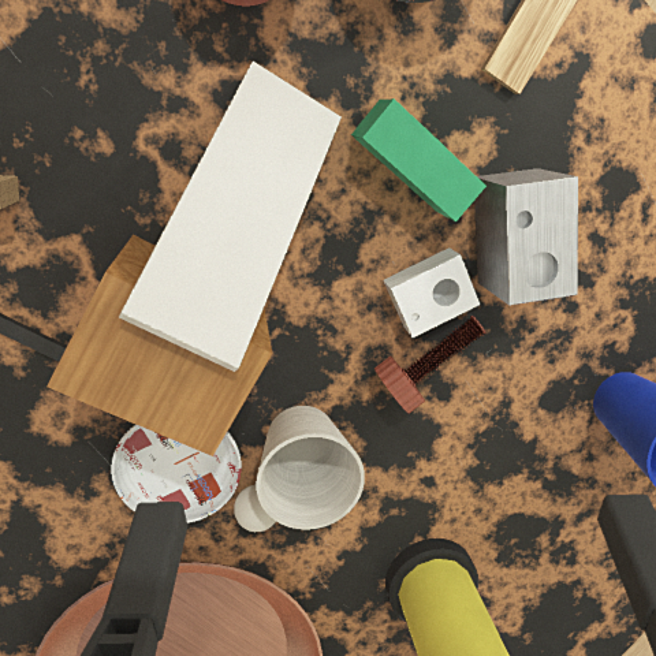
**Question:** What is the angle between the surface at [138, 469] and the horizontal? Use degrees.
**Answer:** Around 1 degree.

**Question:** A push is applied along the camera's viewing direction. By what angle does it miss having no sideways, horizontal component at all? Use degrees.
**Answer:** Around 20 degrees.

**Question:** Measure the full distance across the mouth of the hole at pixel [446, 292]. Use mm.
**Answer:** Around 23 mm.

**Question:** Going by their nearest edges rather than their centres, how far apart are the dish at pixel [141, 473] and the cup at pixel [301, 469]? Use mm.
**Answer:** Around 21 mm.

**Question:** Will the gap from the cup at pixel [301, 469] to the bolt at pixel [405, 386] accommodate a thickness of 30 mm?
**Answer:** Yes.

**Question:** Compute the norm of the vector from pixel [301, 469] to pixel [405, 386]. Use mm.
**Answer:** Around 126 mm.

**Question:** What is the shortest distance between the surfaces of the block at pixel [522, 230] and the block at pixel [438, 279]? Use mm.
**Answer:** Around 12 mm.

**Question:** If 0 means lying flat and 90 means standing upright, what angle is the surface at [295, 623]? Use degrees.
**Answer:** Around 41 degrees.

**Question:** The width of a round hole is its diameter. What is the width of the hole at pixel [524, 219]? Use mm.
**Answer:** Around 13 mm.

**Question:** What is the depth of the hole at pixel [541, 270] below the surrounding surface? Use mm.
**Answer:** Around 6 mm.

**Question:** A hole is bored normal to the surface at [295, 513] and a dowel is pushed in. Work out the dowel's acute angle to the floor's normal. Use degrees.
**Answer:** Around 80 degrees.

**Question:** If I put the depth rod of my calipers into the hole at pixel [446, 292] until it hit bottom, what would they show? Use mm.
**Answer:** Around 27 mm.

